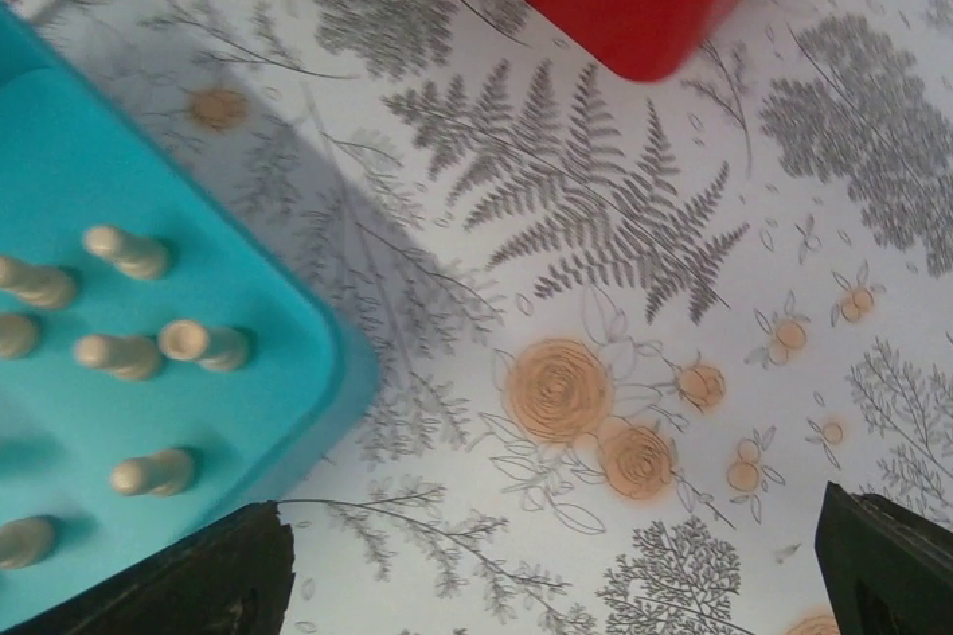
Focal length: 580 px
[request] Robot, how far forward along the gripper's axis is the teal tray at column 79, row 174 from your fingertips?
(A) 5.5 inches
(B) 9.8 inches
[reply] A
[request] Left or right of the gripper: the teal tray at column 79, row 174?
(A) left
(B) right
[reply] A
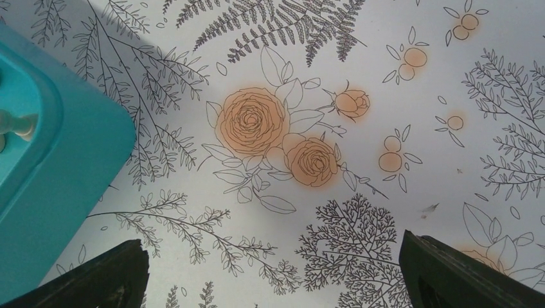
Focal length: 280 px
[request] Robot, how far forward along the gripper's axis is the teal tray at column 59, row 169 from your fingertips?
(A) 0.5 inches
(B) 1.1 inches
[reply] B
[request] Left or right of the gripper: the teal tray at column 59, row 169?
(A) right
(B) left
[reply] B
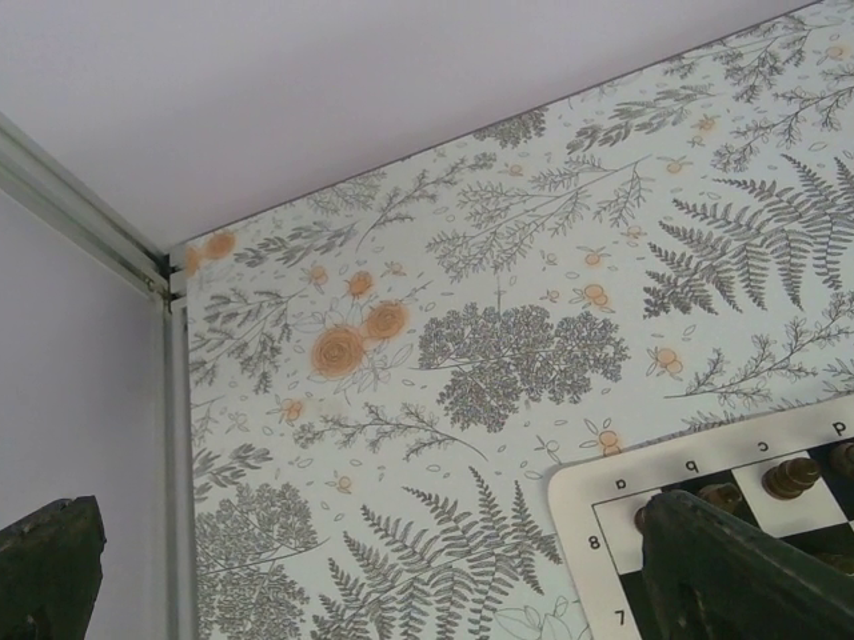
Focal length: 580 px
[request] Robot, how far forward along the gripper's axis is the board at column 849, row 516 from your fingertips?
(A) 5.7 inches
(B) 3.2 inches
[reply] A
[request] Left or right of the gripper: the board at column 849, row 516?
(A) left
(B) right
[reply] B
